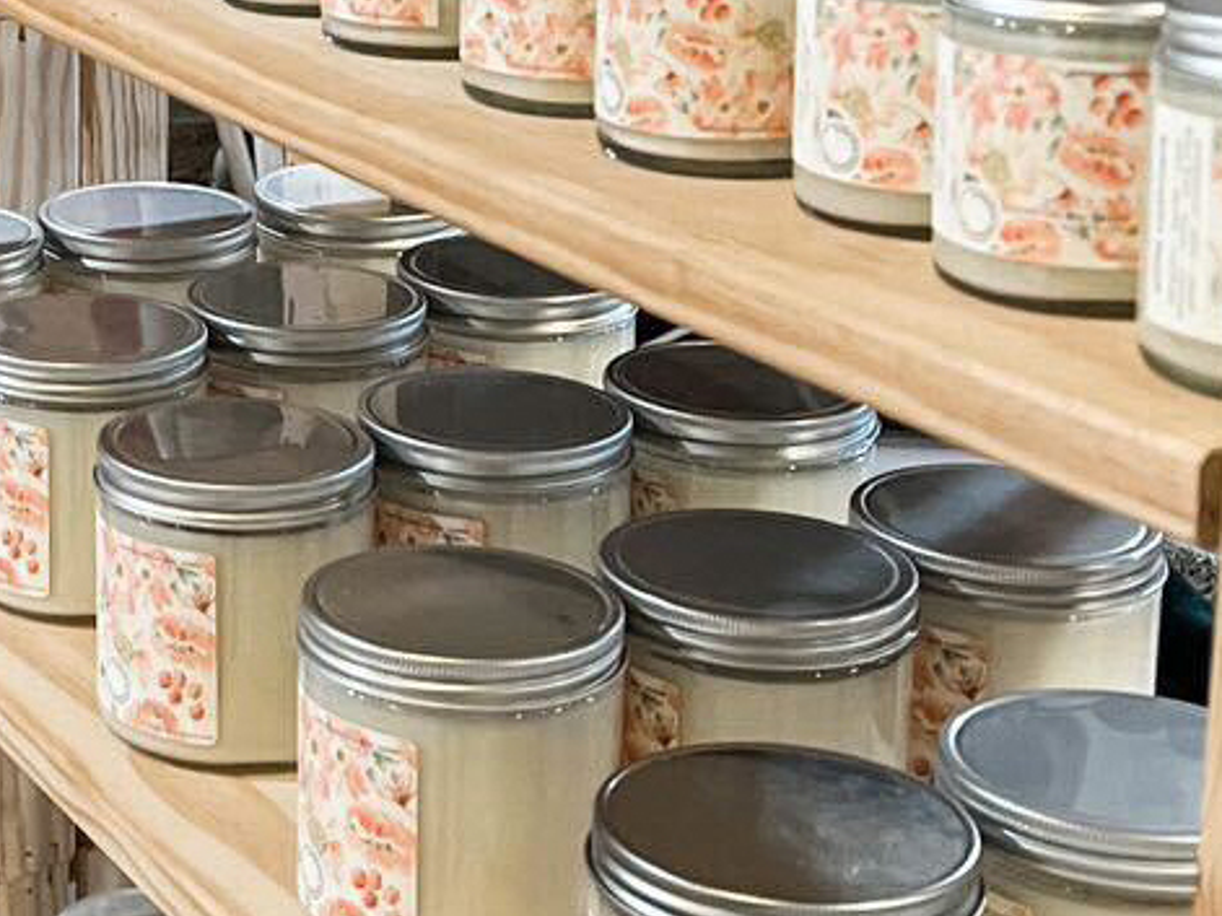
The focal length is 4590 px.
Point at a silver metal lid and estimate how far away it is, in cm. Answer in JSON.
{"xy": [784, 855], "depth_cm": 106.3}
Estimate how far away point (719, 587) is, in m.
1.188
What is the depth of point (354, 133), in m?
1.116
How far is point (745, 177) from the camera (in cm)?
104.3
